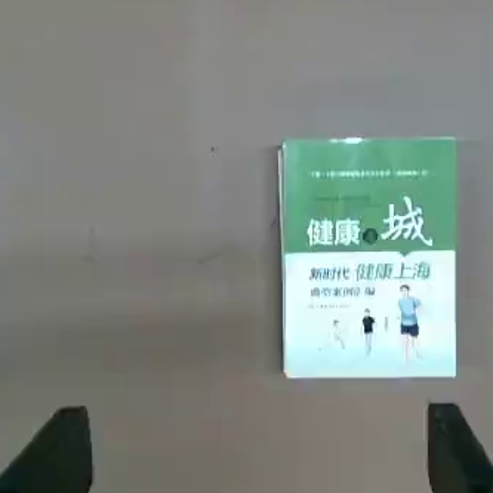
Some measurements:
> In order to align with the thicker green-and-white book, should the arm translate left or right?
Right
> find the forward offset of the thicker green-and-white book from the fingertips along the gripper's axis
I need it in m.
0.419 m
